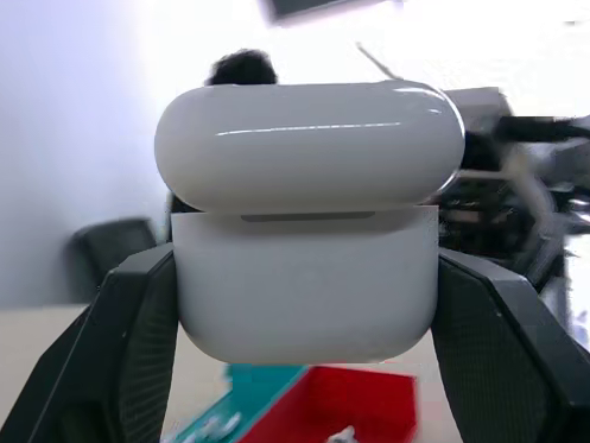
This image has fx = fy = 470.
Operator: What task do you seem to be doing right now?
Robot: Holding a small white case
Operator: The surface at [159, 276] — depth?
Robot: 3.2 inches
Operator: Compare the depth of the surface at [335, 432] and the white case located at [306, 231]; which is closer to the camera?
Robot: the white case located at [306, 231]
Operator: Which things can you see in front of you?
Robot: I can see a white case between two dark gripper fingers, a red and a teal container or compartment, a dark chair, someone's dark hair and some blurry equipment.
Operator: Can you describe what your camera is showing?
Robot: A glossy white case with rounded corners is held between two black gripper fingers above a pale surface with red and teal containers, with a bright, blurry room behind it.
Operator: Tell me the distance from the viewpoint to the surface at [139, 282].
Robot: 3.0 inches
